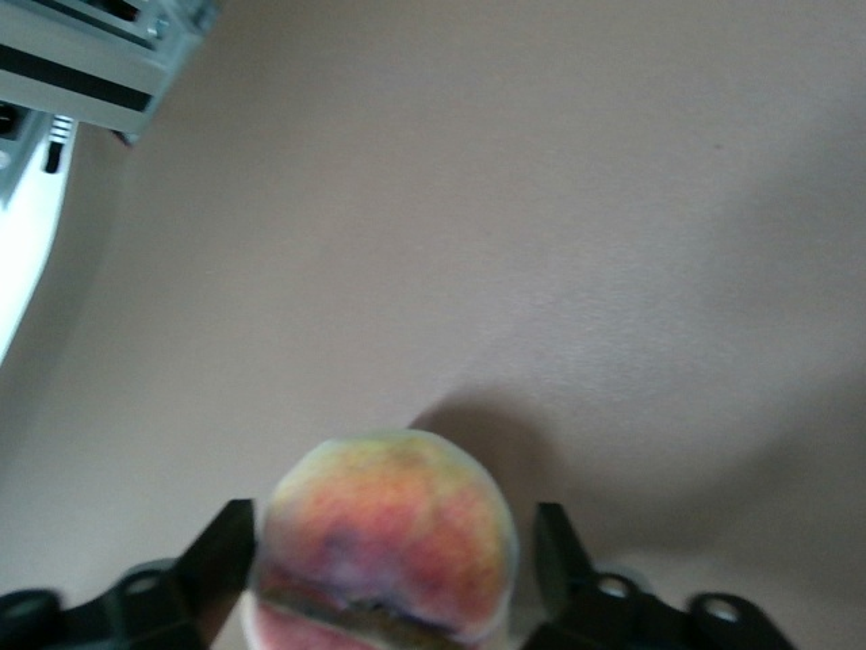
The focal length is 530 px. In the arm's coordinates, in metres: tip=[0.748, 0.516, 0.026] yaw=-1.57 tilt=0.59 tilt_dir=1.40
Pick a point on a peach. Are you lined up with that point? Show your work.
Peach: at (389, 540)
Going straight down, the gripper lands at: (401, 517)
Offset right in the image ≈ 0.026 m, after correcting for the viewing angle (in raw pixels, the point is left of the landing spot)
Offset up in the image ≈ 0.013 m, after correcting for the viewing angle (in raw pixels, the point is below the landing spot)
Image right, in the arm's axes = (cos(yaw), sin(yaw)) = (cos(-1.57), sin(-1.57)) = (0.001, -1.000)
Image up, in the arm's axes = (-sin(yaw), cos(yaw)) = (1.000, 0.001)
Move = offset right × image right + offset up × image up = 0.026 × (0.001, -1.000) + 0.013 × (1.000, 0.001) = (0.013, -0.026) m
Goal = tip + move = (0.748, 0.516) + (0.013, -0.026) = (0.761, 0.490) m
Length of the move = √(0.013² + (-0.026)²) = 0.029 m
Lined up (within 0.02 m)? 0.029 ≥ 0.02, so no
